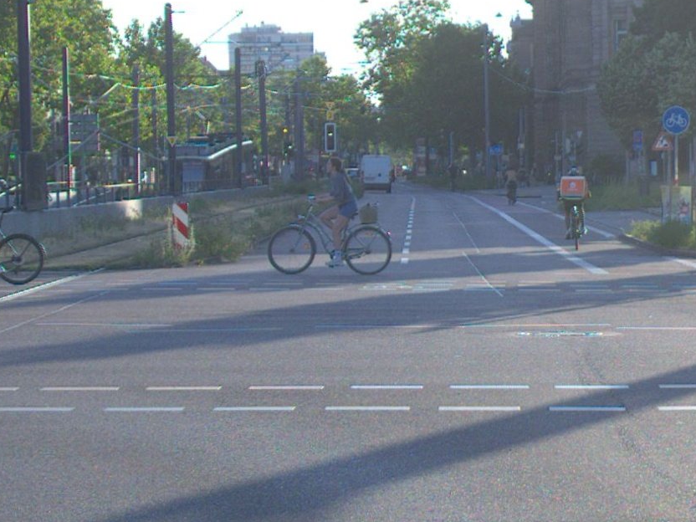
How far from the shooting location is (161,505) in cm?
1313

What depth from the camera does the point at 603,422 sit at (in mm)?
17392

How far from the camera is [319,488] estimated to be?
45.5 ft

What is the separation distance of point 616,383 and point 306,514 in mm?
8072

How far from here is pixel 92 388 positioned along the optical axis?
20.3 metres

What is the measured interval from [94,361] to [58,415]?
4.80 meters

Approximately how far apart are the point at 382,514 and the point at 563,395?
688cm

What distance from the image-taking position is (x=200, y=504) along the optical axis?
13.1m

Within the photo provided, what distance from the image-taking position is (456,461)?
595 inches

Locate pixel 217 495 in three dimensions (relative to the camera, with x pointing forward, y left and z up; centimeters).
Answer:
(1352, 61, -109)

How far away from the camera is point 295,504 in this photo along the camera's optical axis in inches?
518

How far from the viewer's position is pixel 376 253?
141 feet

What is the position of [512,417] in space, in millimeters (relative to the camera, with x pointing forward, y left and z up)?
(17746, -1019, -963)

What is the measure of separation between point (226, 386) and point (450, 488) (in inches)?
262

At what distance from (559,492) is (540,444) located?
95.1 inches

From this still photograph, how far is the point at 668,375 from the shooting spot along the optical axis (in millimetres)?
20965

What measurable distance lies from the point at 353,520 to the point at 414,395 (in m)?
6.96

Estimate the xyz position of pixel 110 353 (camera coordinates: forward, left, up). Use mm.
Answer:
(23799, 1952, -760)
